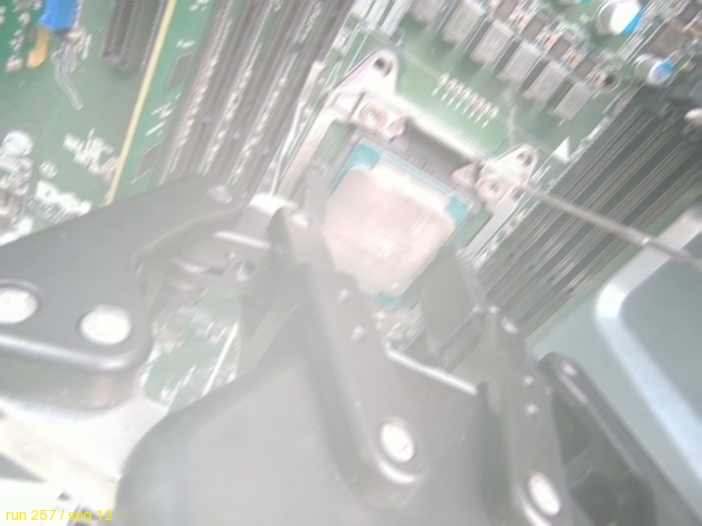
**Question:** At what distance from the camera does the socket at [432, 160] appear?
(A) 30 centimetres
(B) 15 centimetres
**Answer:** B

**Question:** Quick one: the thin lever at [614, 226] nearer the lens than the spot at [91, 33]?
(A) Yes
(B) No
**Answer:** A

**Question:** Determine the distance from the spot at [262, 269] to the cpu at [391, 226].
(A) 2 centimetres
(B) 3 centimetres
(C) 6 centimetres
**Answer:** C

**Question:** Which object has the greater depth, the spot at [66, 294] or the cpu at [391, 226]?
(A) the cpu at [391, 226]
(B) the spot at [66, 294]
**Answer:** A

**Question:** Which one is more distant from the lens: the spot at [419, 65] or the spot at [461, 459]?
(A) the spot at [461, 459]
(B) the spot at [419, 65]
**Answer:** B

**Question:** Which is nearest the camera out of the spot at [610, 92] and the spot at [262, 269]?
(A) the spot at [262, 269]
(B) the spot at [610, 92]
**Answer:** A

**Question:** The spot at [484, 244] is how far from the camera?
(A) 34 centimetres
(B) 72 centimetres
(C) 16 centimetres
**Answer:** C

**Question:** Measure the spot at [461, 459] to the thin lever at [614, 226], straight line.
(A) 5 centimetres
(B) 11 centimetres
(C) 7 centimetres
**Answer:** C

